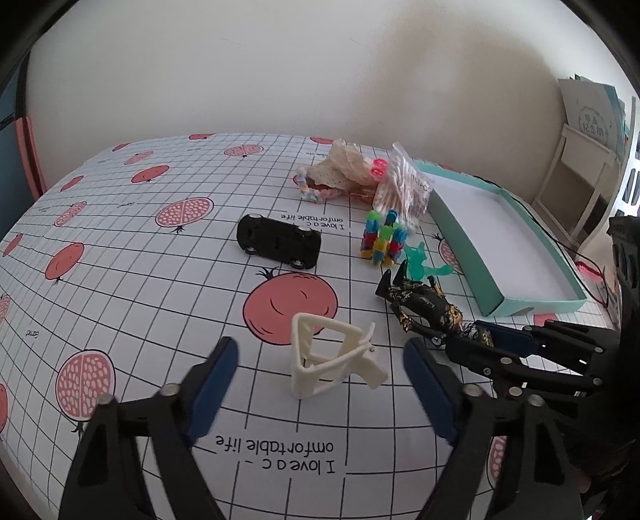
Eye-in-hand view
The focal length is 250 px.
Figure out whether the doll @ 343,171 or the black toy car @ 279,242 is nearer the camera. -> It's the black toy car.
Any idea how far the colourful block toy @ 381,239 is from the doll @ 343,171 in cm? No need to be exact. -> About 11 cm, straight-line.
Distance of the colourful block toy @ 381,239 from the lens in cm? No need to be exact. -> The colourful block toy @ 381,239 sits about 20 cm away.
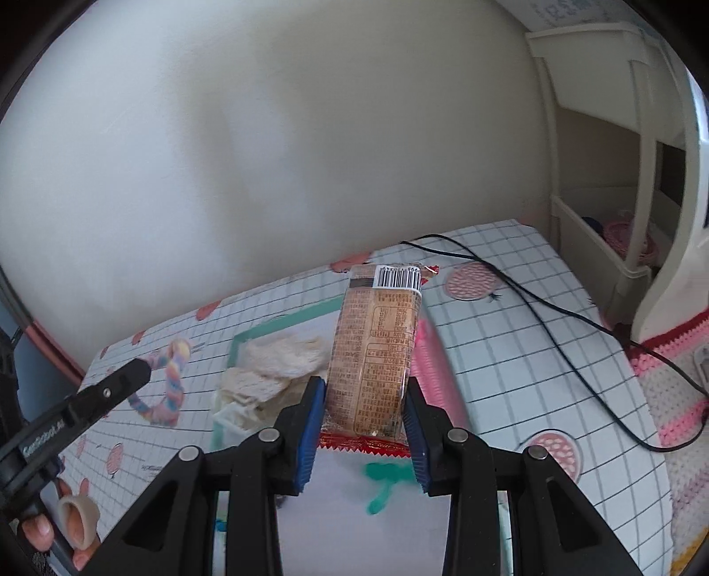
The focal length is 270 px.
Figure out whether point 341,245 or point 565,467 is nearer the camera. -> It's point 565,467.
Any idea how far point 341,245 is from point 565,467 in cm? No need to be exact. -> About 43 cm, straight-line.
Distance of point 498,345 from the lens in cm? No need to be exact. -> Point 498,345 sits about 23 cm away.
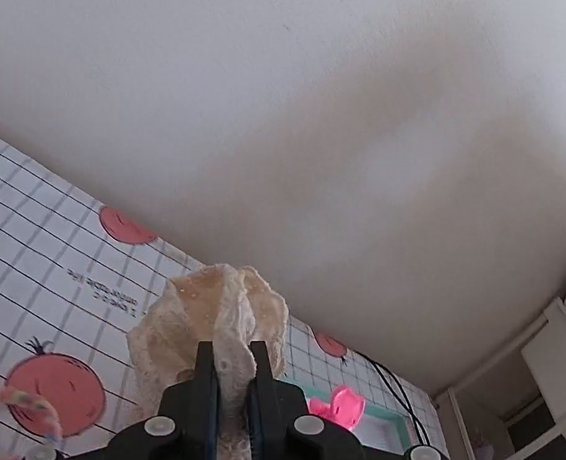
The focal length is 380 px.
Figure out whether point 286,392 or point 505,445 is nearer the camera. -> It's point 286,392.
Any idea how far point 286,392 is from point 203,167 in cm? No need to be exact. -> About 36 cm, straight-line.
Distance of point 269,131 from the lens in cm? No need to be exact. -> Point 269,131 sits about 41 cm away.
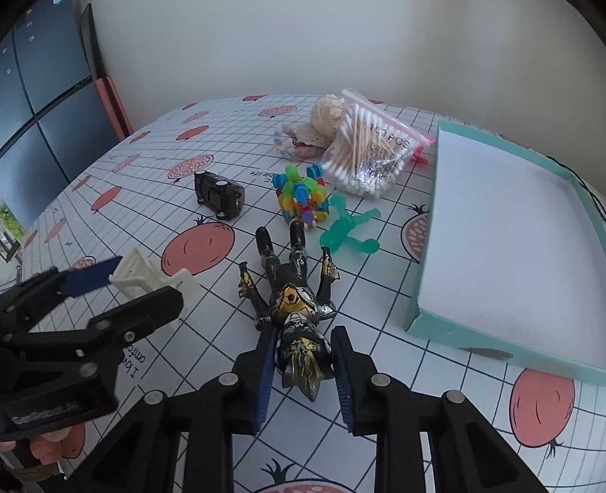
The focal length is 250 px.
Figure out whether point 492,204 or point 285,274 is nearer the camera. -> It's point 285,274.
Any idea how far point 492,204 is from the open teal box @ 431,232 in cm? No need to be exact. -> About 12 cm, straight-line.
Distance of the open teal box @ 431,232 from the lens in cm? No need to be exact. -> The open teal box @ 431,232 sits about 14 cm away.
